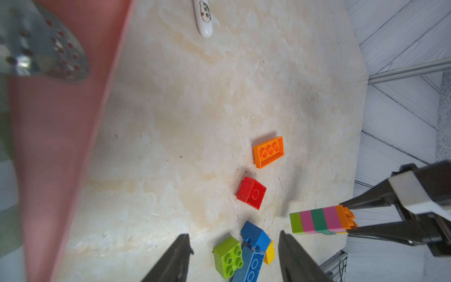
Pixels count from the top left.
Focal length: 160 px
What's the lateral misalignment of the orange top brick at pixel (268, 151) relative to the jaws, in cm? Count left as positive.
-5.8

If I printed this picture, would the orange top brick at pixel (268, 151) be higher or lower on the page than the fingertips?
higher

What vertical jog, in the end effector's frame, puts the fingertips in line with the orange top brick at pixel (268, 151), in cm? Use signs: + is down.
2.4

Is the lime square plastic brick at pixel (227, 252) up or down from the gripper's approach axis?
down

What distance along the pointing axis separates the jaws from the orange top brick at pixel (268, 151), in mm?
153

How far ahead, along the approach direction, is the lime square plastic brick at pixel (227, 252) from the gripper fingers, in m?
0.058

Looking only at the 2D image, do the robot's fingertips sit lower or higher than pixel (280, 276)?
higher

